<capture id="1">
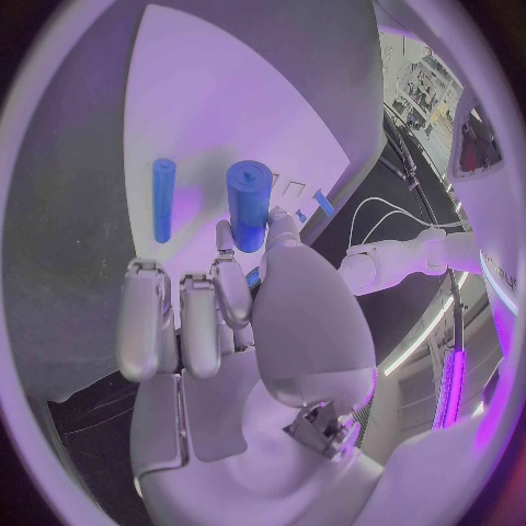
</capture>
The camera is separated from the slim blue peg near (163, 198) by 7.8 centimetres.
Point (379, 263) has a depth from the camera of 32.8 centimetres.
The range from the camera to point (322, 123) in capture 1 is 13.8 centimetres.
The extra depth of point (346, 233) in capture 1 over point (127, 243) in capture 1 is 60.4 centimetres.
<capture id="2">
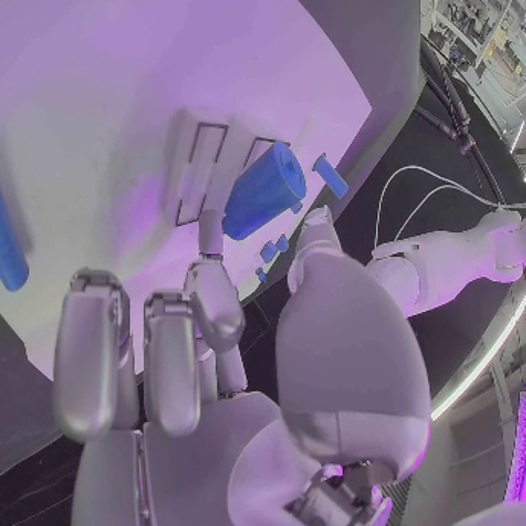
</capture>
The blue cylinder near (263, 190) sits 11.7 centimetres from the camera.
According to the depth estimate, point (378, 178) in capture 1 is 54.1 centimetres from the camera.
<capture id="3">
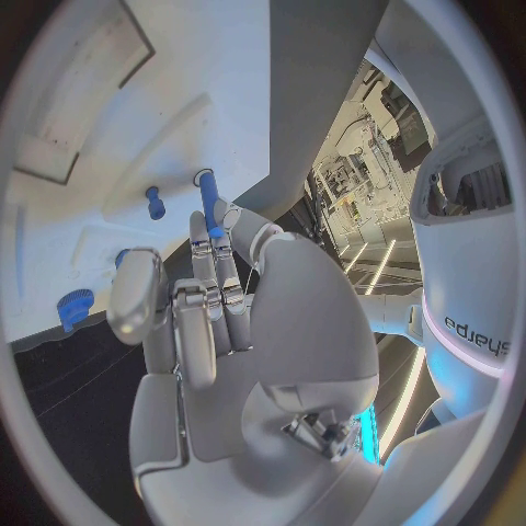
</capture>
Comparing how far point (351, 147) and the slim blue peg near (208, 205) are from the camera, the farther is point (351, 147).
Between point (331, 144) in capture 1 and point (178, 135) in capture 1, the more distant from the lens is point (331, 144) in capture 1.
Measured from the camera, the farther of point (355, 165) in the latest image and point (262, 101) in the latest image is point (355, 165) in the latest image.
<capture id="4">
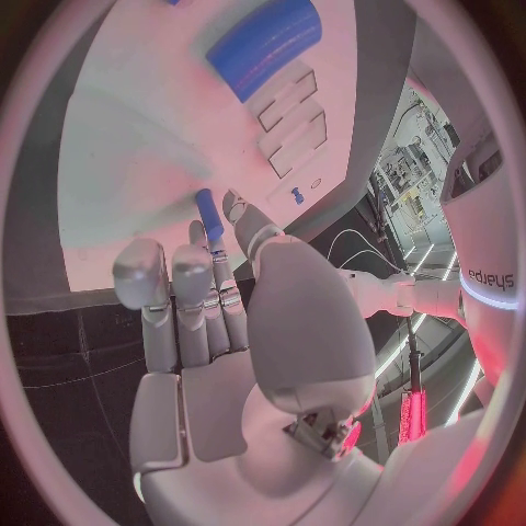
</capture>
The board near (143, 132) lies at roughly 6.6 centimetres from the camera.
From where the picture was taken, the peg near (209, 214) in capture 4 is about 12.2 centimetres away.
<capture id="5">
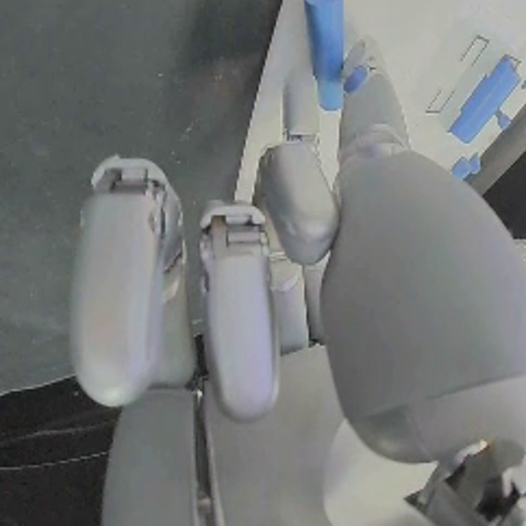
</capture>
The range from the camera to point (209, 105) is 12.1 centimetres.
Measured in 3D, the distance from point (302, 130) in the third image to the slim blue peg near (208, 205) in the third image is 16.3 centimetres.
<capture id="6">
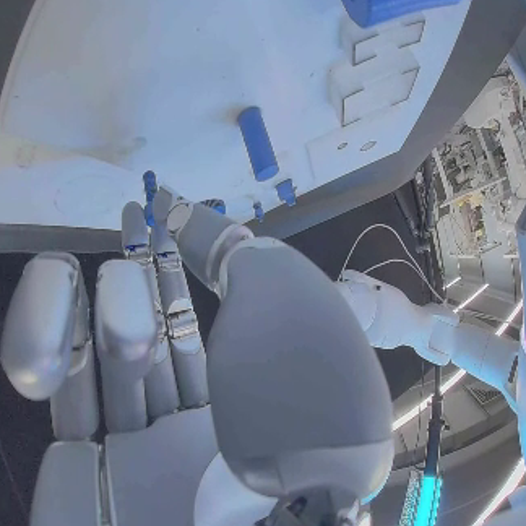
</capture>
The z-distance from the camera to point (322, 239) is 80.6 centimetres.
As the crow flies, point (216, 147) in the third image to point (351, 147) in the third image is 295.9 centimetres.
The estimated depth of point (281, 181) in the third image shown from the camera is 30.0 centimetres.
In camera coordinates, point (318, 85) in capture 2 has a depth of 13.9 centimetres.
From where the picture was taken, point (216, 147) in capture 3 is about 11.5 centimetres away.
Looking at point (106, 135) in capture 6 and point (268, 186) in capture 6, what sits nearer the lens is point (106, 135) in capture 6.
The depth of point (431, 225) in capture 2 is 58.5 centimetres.
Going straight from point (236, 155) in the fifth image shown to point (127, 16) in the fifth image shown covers 8.4 centimetres.
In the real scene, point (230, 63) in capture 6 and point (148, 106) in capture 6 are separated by 5.2 centimetres, point to point.
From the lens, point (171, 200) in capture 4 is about 12.8 centimetres away.
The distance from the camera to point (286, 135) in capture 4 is 11.5 centimetres.
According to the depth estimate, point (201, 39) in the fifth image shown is 9.4 centimetres from the camera.
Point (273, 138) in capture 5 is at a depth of 14.5 centimetres.
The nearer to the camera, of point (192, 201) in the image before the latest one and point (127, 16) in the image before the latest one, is point (127, 16) in the image before the latest one.
